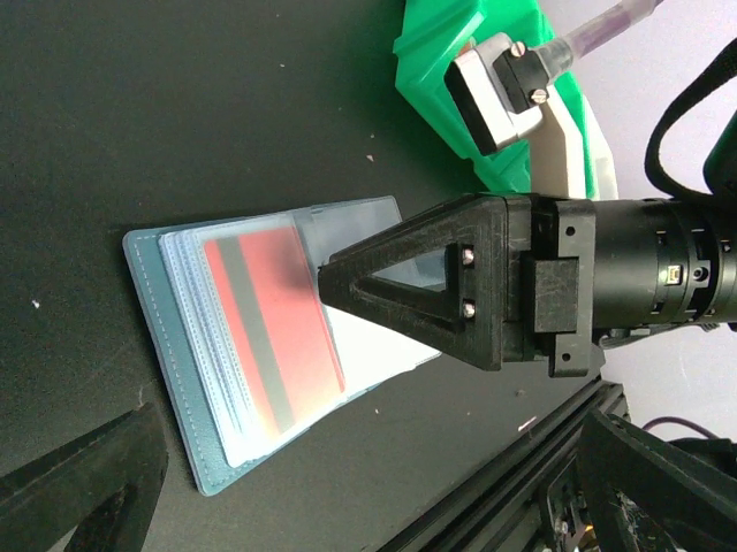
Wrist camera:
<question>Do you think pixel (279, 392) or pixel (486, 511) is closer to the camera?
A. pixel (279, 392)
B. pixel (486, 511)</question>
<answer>A</answer>
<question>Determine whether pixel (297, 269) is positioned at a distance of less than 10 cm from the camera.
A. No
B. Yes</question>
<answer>A</answer>
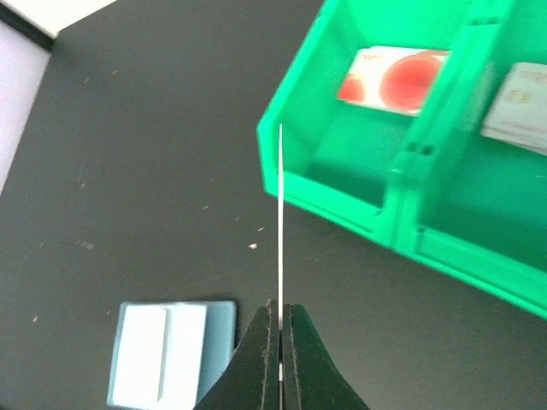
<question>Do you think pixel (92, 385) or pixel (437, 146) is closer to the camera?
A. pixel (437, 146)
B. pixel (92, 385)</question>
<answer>A</answer>
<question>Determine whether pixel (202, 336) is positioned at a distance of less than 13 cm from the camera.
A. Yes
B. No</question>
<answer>B</answer>
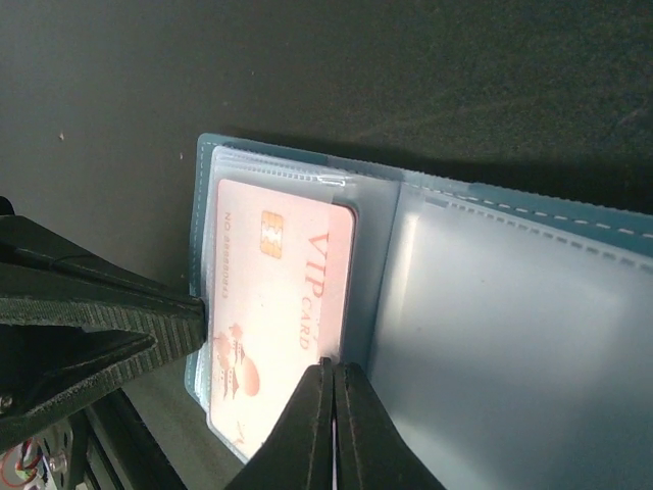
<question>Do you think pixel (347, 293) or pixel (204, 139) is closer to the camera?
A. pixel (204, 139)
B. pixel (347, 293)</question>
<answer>B</answer>
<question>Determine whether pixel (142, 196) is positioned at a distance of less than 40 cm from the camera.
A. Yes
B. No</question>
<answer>A</answer>
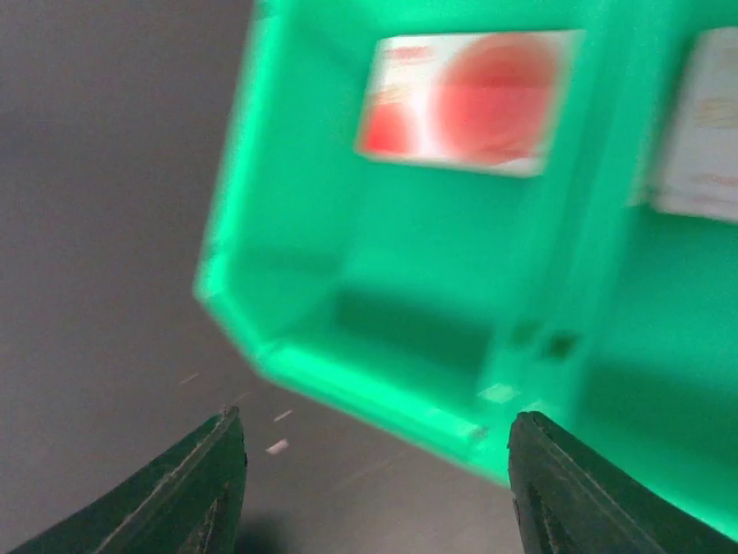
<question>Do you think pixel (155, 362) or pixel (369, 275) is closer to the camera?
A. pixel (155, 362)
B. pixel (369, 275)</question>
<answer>B</answer>
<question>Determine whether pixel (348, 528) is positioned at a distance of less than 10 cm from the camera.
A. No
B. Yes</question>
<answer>A</answer>
